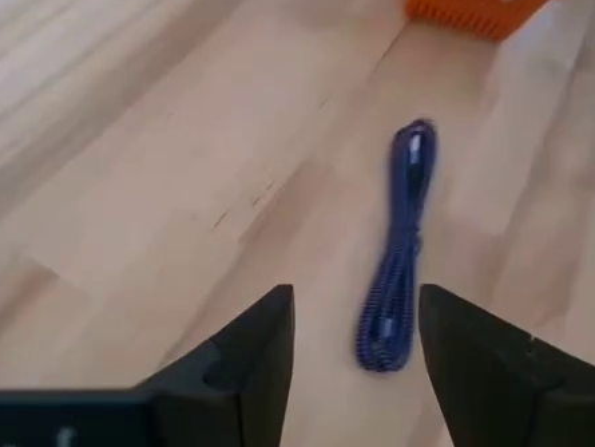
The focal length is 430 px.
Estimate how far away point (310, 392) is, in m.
0.219
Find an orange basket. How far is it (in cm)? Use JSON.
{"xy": [469, 8], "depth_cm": 33.2}
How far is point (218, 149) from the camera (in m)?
0.271
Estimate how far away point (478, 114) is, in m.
0.324
